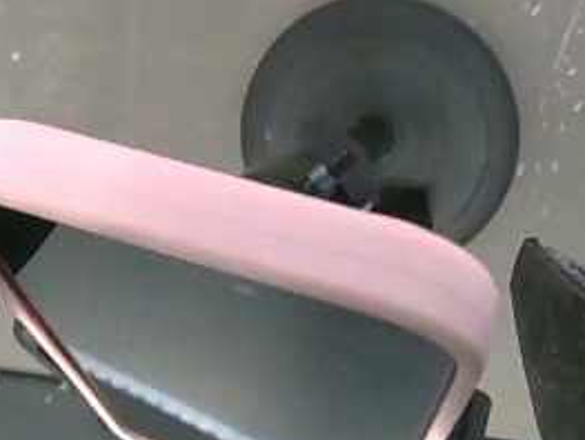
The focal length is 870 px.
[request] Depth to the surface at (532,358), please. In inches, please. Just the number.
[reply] 5.7
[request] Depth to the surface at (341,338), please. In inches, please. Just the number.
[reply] 4.5
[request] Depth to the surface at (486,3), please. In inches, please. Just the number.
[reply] 13.5
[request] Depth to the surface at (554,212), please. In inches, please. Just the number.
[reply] 13.8
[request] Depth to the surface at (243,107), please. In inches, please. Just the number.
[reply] 14.4
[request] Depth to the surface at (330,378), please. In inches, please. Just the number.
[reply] 5.1
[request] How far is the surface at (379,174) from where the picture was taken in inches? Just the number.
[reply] 13.7
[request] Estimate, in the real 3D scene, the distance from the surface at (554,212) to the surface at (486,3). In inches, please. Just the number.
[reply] 3.5
